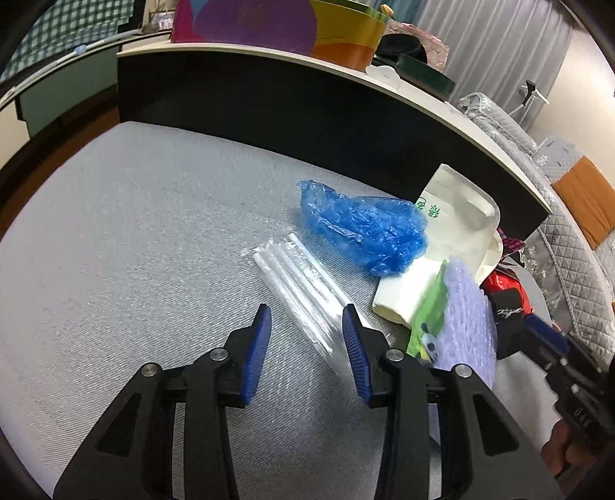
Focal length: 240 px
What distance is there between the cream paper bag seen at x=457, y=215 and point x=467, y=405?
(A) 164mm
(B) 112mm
A
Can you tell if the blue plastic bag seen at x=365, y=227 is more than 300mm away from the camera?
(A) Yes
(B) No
B
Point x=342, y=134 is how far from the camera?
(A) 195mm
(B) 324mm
A
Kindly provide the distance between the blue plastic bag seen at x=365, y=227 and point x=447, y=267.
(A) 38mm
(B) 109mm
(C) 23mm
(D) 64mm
D
